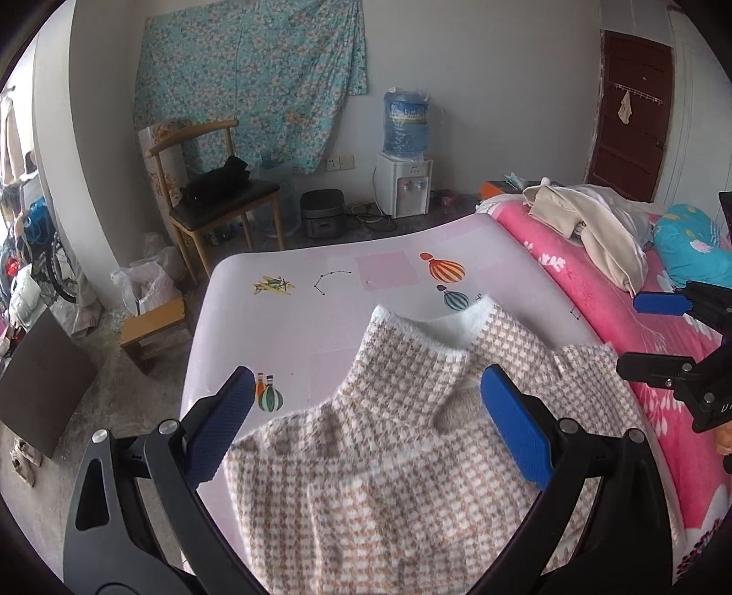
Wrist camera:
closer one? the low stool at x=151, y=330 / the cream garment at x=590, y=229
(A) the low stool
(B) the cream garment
(B) the cream garment
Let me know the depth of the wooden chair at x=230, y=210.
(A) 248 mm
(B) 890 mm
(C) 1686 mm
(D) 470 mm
(B) 890 mm
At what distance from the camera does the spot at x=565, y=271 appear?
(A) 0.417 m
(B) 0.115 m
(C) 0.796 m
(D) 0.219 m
(A) 0.417 m
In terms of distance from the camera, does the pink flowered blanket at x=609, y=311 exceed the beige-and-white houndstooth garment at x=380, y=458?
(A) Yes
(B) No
(A) Yes
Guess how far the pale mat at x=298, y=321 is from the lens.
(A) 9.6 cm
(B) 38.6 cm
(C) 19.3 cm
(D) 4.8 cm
(B) 38.6 cm
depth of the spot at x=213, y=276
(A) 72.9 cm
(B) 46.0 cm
(B) 46.0 cm
